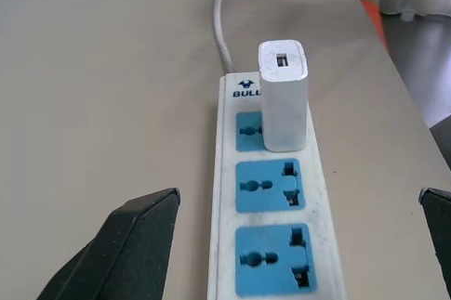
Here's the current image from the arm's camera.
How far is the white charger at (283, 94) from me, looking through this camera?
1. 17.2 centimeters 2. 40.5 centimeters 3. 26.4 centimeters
1. 17.2 centimeters
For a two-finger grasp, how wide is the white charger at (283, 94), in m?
0.021 meters.
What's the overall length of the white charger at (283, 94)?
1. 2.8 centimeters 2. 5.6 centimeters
2. 5.6 centimeters
